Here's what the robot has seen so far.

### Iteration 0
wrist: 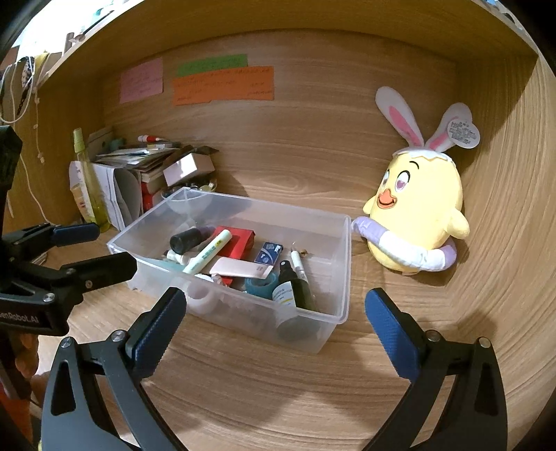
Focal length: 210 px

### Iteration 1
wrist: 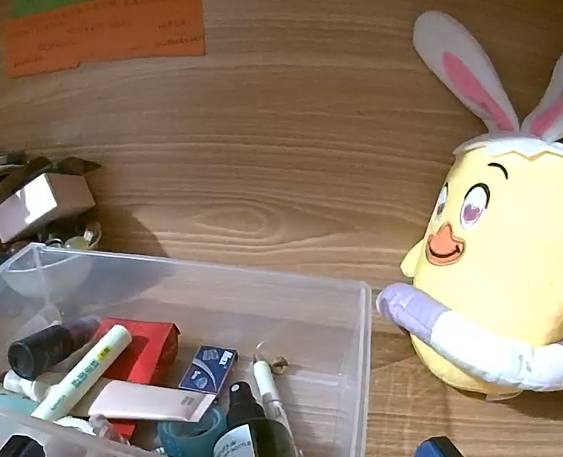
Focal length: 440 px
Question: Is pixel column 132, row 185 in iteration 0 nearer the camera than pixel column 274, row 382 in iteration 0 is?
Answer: No

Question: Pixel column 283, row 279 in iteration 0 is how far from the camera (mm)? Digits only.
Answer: 228

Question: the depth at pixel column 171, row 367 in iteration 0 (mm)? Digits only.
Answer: 161

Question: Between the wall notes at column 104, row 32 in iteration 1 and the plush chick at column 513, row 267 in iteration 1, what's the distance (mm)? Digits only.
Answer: 366

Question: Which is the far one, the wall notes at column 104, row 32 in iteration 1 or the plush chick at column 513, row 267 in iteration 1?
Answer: wall notes

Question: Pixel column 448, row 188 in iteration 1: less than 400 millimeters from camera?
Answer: Yes

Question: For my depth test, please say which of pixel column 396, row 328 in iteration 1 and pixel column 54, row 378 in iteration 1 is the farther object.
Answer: pixel column 396, row 328 in iteration 1

